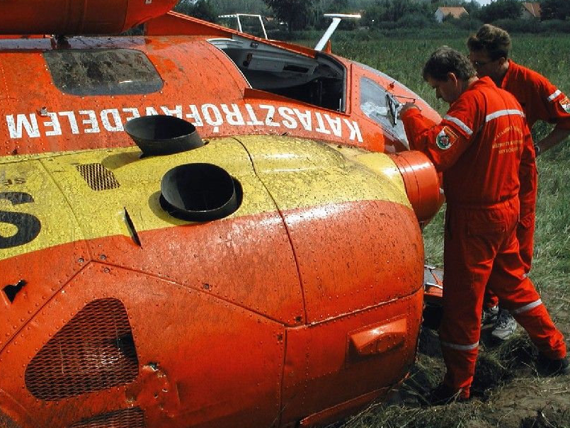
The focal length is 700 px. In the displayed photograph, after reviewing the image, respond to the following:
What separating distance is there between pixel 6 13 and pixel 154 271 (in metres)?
1.88

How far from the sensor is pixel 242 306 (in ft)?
9.03

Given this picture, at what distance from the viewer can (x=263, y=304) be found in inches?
110

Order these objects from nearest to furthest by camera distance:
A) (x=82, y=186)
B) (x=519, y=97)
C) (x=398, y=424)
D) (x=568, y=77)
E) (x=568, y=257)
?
(x=82, y=186)
(x=398, y=424)
(x=519, y=97)
(x=568, y=257)
(x=568, y=77)

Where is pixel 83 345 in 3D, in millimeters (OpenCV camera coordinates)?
(-717, 467, 2517)

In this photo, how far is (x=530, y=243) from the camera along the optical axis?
4.51 meters

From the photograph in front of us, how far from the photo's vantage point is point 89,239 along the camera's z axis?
8.67ft

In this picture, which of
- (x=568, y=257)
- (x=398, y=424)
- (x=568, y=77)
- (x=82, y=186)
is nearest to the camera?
(x=82, y=186)

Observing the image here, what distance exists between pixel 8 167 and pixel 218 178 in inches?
35.0

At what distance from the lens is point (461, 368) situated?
151 inches

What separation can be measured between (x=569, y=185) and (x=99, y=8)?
586cm

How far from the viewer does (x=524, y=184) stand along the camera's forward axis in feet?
14.5

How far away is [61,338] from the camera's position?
8.16ft

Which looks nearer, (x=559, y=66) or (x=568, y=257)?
(x=568, y=257)

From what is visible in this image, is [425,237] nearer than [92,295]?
No

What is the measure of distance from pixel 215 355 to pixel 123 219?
64 cm

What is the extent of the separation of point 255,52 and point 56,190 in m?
2.35

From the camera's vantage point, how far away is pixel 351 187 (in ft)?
10.6

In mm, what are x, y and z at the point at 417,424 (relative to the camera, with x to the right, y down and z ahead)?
(688, 1091, 3611)

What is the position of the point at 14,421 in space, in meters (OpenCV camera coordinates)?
(-0.91, 0.70, 2.40)

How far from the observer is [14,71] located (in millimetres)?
3579

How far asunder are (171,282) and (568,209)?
5.46 m

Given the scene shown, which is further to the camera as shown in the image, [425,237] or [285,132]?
[425,237]
